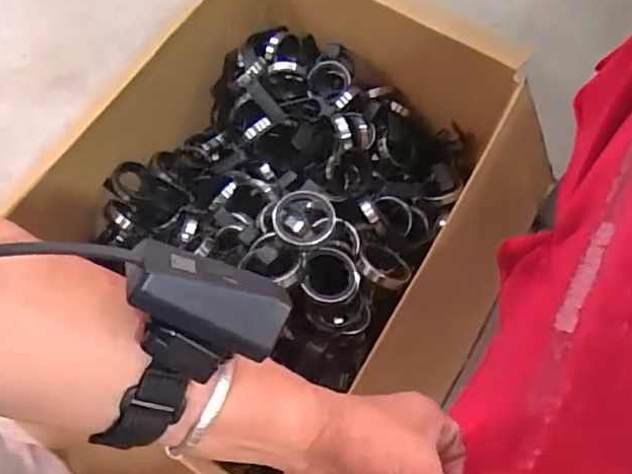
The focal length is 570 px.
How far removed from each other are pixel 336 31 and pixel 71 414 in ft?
2.789

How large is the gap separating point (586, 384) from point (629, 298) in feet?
0.197

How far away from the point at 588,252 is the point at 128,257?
0.267m

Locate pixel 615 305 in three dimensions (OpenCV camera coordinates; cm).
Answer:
(17.5, 3.9, 33.9)

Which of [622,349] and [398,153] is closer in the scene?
[622,349]

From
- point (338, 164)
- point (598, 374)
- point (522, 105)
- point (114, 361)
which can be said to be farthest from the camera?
point (338, 164)

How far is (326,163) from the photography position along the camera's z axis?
85.9 cm

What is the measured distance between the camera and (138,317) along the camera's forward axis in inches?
10.14

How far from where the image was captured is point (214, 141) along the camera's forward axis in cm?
99.0

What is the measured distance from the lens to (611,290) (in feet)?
1.122

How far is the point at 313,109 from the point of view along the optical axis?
2.900ft

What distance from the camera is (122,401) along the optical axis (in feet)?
0.829

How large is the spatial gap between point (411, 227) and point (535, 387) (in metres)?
0.569

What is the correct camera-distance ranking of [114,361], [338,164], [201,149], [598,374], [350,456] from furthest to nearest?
[201,149], [338,164], [598,374], [350,456], [114,361]

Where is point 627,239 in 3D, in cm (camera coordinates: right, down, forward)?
(19.0, 0.1, 35.4)

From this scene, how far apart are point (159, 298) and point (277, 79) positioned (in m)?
0.776

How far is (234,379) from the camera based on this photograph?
271mm

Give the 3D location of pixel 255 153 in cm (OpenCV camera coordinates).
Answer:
(-9.7, -13.2, 90.1)

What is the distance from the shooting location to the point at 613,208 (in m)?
0.360

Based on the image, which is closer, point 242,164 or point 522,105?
point 522,105

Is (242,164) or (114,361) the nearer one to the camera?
(114,361)

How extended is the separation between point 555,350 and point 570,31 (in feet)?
4.371

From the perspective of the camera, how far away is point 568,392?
322 mm
